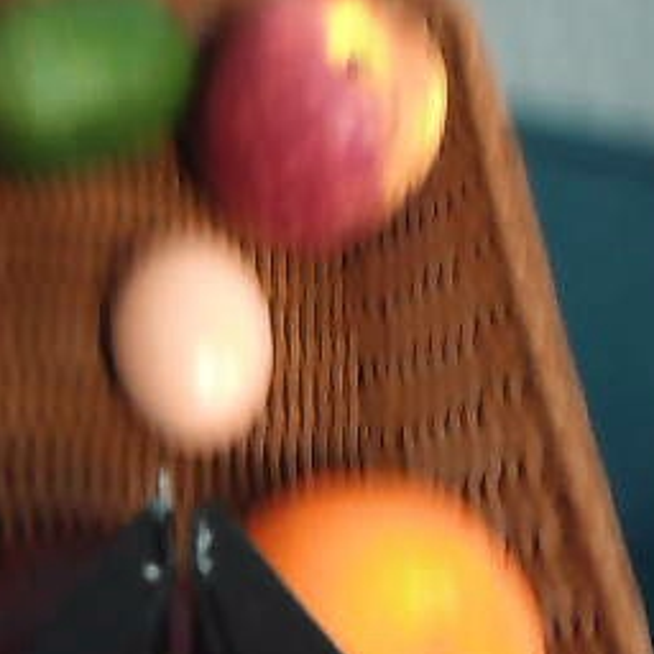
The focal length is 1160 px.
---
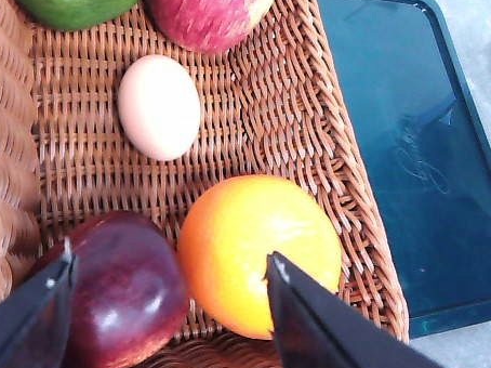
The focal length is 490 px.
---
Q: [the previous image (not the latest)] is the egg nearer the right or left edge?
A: Left.
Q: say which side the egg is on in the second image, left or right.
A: Left.
